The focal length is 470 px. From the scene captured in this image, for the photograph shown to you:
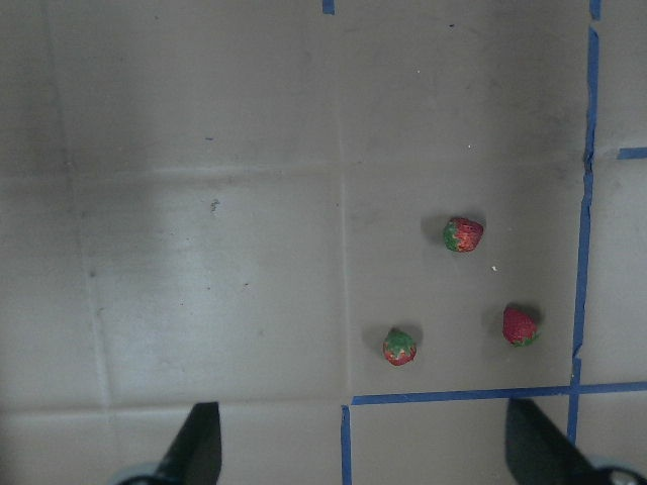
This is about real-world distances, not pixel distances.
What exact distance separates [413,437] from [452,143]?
0.302 m

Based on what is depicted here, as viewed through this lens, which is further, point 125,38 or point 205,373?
point 205,373

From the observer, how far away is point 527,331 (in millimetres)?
440

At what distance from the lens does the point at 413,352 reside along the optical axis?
0.453 metres

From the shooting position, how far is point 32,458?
0.498 meters

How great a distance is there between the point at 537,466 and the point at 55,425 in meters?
0.517

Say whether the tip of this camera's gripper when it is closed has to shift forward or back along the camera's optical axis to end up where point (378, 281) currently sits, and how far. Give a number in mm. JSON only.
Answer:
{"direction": "forward", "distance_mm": 301}

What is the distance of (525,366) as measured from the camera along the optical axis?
47.9 cm

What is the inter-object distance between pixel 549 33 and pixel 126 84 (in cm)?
38.1

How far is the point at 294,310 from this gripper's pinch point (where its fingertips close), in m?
0.309

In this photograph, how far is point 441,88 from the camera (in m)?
0.426

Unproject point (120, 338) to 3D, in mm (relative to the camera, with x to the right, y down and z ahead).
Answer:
(-205, 97, 470)

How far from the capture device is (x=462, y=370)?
1.572 feet

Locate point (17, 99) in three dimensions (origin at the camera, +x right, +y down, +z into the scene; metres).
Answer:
(-0.281, -0.131, 0.427)

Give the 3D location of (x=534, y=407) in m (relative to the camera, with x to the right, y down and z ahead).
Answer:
(0.061, 0.049, 0.138)

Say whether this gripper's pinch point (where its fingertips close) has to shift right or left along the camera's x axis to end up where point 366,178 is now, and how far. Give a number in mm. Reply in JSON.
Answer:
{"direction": "right", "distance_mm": 27}

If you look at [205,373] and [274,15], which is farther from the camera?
[205,373]

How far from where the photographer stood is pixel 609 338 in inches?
18.66

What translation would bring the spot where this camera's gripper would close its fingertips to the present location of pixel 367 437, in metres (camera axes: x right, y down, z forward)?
(0.032, 0.146, 0.332)

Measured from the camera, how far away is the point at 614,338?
1.555 feet

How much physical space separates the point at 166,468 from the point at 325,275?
1.153 feet

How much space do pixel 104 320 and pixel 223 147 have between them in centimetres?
21.0

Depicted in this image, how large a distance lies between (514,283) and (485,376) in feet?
0.330

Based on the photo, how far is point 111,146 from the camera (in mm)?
435
